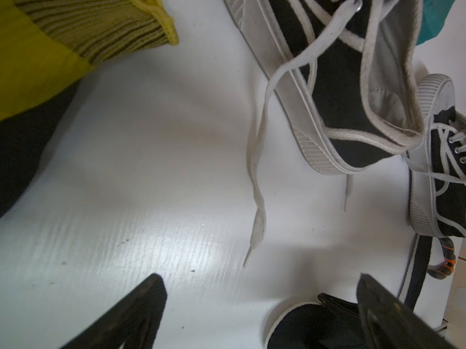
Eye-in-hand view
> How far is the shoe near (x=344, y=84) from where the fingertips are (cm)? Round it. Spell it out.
twelve centimetres
